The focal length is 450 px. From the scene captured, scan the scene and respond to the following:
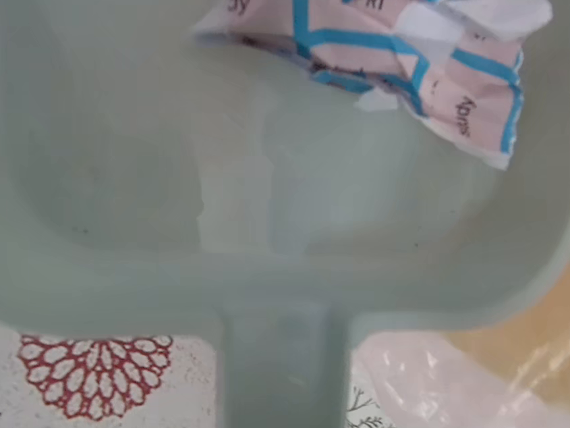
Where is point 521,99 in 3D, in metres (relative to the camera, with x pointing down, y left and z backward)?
(-0.026, -0.057, -0.112)

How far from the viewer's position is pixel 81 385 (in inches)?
18.86

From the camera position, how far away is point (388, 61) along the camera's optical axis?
0.369 ft

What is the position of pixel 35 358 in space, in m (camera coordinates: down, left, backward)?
(0.141, 0.260, -0.465)

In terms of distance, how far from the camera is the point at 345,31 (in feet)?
0.363

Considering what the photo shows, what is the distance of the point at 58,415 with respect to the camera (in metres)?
0.452

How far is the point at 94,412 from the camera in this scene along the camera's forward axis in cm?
47.5

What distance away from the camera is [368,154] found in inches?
4.52

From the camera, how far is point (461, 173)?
0.116 m

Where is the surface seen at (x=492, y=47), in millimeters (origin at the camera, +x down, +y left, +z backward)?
(-39, -51, -114)

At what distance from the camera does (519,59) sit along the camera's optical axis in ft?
0.371

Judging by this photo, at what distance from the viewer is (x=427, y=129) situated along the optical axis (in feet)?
0.383
